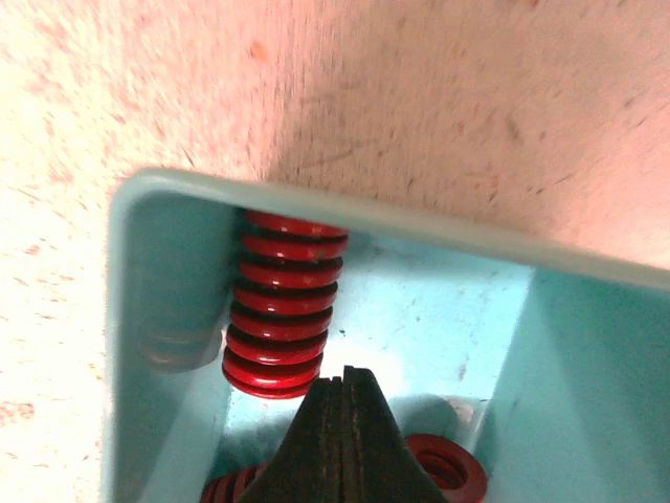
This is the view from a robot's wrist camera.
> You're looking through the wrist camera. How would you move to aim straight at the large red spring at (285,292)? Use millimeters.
13 mm to the left; 18 mm up
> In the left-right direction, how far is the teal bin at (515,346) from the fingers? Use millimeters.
60 mm to the right
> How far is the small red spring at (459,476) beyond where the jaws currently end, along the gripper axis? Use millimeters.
about 16 mm
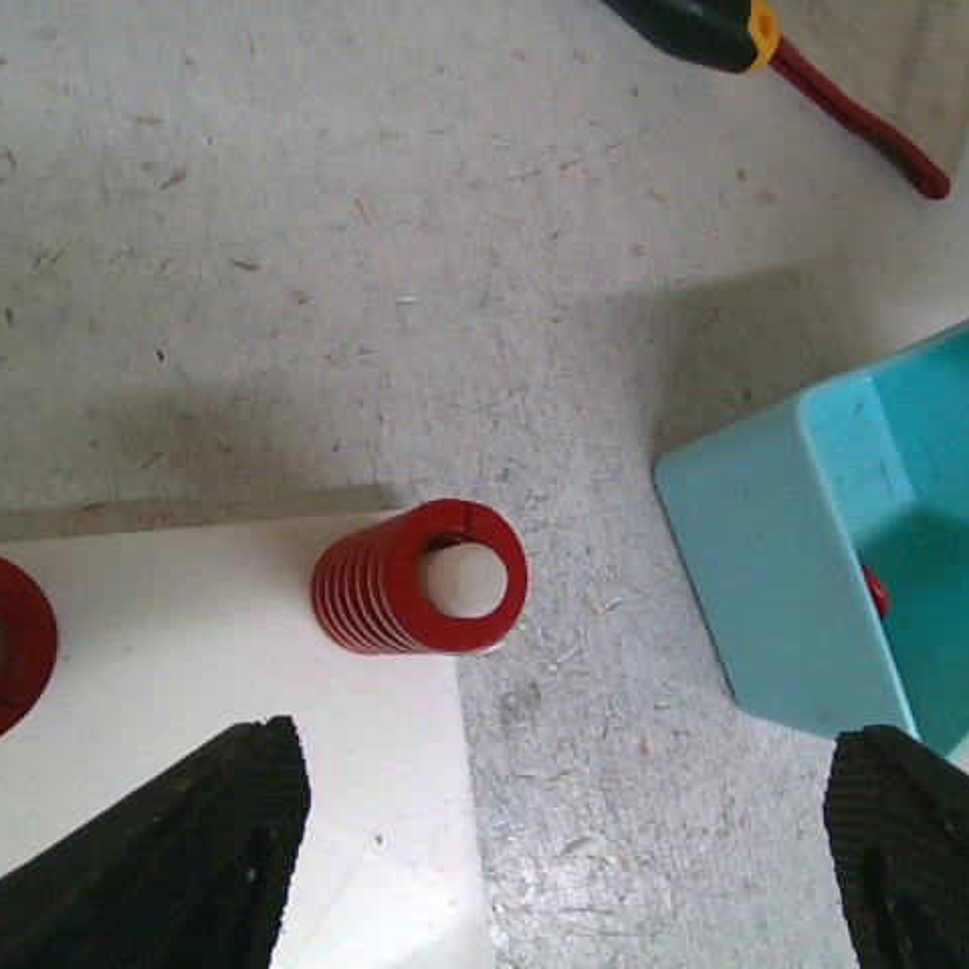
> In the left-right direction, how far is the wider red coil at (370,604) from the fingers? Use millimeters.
39 mm to the left
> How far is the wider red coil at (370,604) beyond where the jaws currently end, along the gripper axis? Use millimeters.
about 54 mm
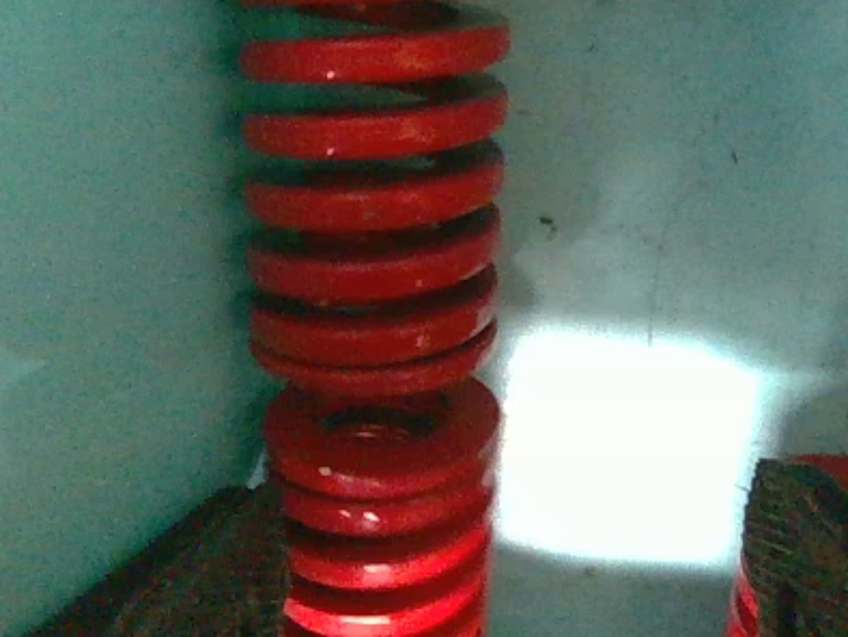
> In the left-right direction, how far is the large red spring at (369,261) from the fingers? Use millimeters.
13 mm to the left
